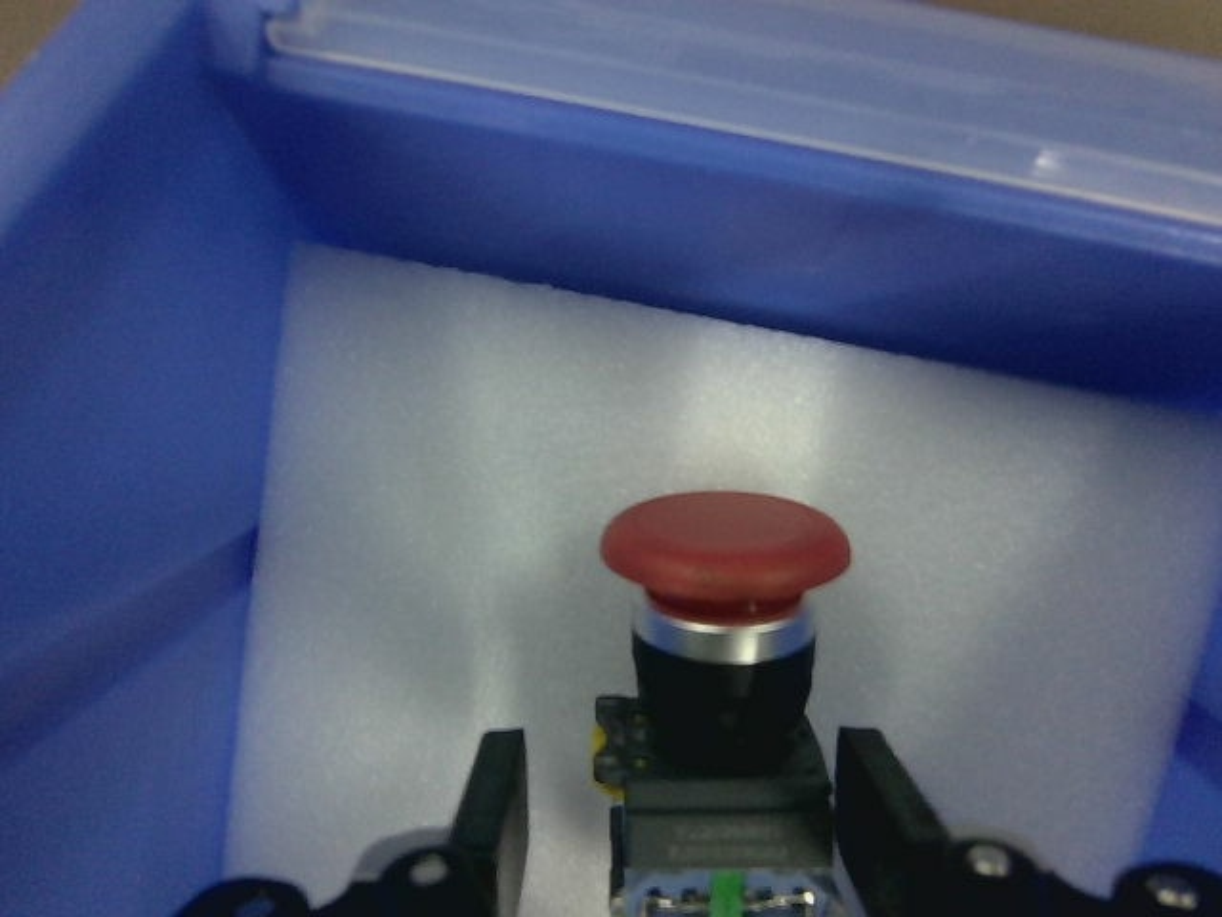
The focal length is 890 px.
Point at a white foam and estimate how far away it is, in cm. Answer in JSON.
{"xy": [468, 421], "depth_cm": 16.0}
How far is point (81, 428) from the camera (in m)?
0.10
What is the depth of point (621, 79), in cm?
11.6
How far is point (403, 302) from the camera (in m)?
0.16
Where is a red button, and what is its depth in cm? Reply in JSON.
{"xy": [715, 554], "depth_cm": 12.9}
